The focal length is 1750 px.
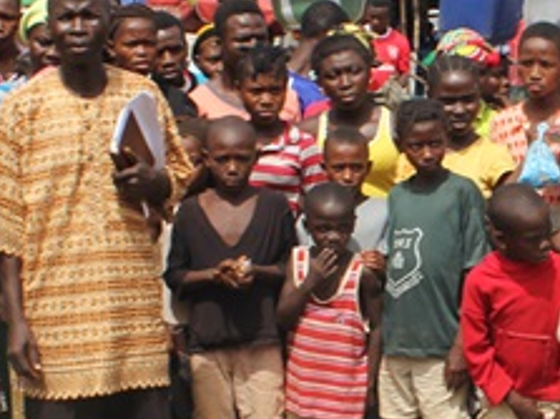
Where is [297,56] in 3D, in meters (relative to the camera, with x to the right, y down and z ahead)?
(0.09, -0.75, 8.71)

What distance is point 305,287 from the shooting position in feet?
20.3

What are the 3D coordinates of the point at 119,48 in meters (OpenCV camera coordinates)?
(-0.54, -0.55, 6.16)

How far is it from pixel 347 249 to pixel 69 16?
4.54 feet

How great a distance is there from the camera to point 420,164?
632 cm

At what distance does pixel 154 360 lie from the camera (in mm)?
5707

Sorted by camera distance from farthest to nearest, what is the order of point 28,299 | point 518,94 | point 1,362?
point 518,94
point 1,362
point 28,299

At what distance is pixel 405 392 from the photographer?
6.20 meters

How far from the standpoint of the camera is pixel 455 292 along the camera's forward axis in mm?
6180

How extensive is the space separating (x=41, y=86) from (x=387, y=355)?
1.55 m

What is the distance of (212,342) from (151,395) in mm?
658

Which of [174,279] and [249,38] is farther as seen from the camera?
[249,38]

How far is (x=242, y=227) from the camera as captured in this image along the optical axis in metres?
6.24

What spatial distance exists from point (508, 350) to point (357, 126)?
1.34 m

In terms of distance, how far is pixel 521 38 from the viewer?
292 inches

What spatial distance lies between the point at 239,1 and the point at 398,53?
2.91 metres

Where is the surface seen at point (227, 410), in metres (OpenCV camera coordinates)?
(-0.19, 0.73, 6.47)

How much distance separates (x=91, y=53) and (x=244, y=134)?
82 centimetres

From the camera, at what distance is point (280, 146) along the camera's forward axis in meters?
6.88

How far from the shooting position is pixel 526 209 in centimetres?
586

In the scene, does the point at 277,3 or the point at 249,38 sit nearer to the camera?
the point at 249,38

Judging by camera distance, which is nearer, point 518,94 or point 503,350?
point 503,350

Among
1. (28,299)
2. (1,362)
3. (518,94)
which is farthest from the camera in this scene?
(518,94)
